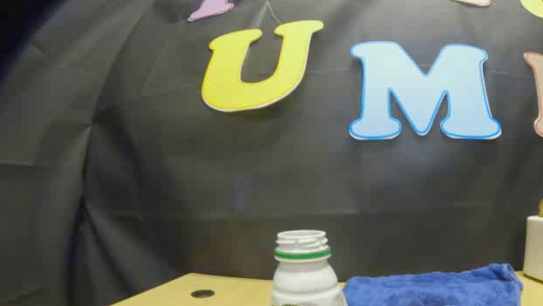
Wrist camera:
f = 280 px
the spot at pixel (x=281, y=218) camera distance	0.567 m.
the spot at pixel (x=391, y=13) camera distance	0.589 m.
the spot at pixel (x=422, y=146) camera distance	0.488 m.
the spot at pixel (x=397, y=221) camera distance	0.478 m.
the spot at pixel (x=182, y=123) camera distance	0.708 m.
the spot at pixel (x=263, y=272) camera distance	0.577 m.
